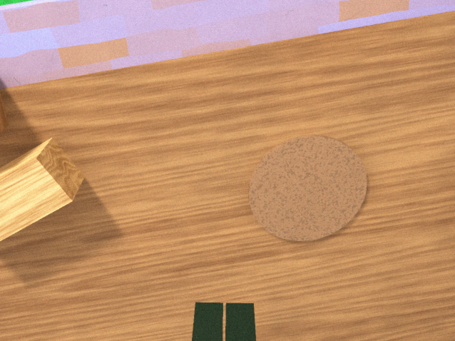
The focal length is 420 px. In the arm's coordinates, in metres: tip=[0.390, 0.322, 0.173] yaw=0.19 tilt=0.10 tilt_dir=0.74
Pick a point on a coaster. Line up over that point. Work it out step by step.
Coaster: at (307, 187)
Going straight down, the gripper lands at: (205, 114)
Gap right in the image ≈ 0.080 m
Gap up in the image ≈ -0.059 m
Image right, in the arm's axes = (cos(yaw), sin(yaw)) = (cos(0.19), sin(0.19)) = (0.982, 0.189)
Image up, in the arm's axes = (-sin(yaw), cos(yaw)) = (-0.189, 0.982)
Move = gap right × image right + gap up × image up = 0.080 × (0.982, 0.189) + (-0.059) × (-0.189, 0.982) = (0.090, -0.043) m
Target = tip + move = (0.390, 0.322) + (0.090, -0.043) = (0.480, 0.279) m
Distance to move = √(0.090² + (-0.043)²) = 0.100 m
Lined up before the move (within 0.02 m)? 0.100 ≥ 0.02, so no
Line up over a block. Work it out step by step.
Block: at (19, 195)
Going straight down, the gripper lands at: (205, 114)
Gap right in the image ≈ -0.124 m
Gap up in the image ≈ -0.042 m
Image right, in the arm's axes = (cos(yaw), sin(yaw)) = (cos(0.19), sin(0.19)) = (0.982, 0.189)
Image up, in the arm's axes = (-sin(yaw), cos(yaw)) = (-0.189, 0.982)
Move = gap right × image right + gap up × image up = -0.124 × (0.982, 0.189) + (-0.042) × (-0.189, 0.982) = (-0.114, -0.065) m
Target = tip + move = (0.390, 0.322) + (-0.114, -0.065) = (0.276, 0.257) m
Distance to move = √((-0.114)² + (-0.065)²) = 0.131 m
Lined up before the move (within 0.02 m)? 0.131 ≥ 0.02, so no
